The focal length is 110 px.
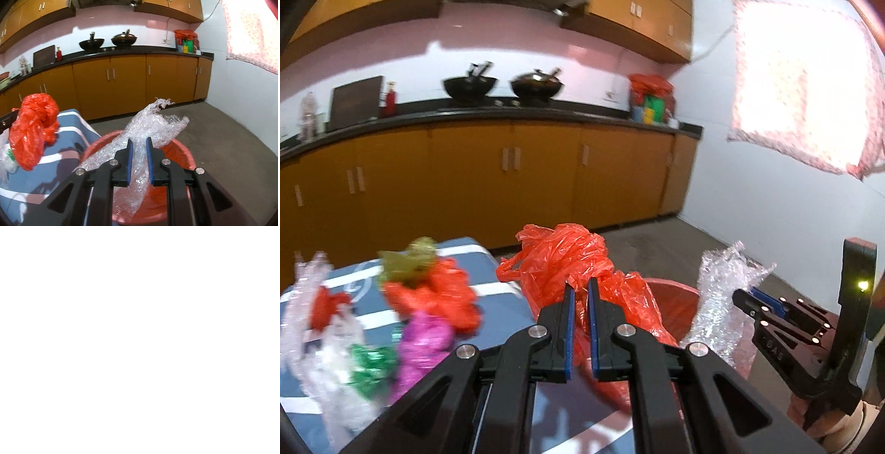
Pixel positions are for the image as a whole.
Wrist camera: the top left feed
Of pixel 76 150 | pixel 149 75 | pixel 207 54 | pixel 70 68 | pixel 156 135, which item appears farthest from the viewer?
pixel 207 54

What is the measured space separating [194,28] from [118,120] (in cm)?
206.6

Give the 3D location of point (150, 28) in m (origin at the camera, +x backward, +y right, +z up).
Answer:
(-1.363, 0.177, 1.331)

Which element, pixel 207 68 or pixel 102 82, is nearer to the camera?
pixel 102 82

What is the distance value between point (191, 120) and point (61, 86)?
149.5cm

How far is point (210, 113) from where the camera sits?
134.1cm

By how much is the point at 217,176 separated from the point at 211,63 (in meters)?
1.569

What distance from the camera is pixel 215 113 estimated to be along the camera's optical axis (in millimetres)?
1337

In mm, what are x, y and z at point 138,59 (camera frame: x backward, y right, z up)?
(-1046, -5, 544)

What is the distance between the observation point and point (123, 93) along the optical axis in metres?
1.173

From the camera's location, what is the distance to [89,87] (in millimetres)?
1016

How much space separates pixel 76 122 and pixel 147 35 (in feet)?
5.382

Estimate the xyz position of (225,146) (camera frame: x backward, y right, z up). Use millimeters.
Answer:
(-802, 840, -328)

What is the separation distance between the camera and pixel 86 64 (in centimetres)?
89.8

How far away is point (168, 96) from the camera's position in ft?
4.513

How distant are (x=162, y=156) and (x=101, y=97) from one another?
3.652 ft

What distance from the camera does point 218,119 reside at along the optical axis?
47.80 inches

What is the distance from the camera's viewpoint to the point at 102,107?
1.166 m

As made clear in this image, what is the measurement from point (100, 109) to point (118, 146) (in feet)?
3.655

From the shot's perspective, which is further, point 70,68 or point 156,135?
point 70,68

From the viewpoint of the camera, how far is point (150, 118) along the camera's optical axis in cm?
13.2

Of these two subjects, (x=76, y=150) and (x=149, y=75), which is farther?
(x=149, y=75)

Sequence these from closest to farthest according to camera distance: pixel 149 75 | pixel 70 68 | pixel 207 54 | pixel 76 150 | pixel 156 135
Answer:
pixel 156 135
pixel 76 150
pixel 70 68
pixel 149 75
pixel 207 54
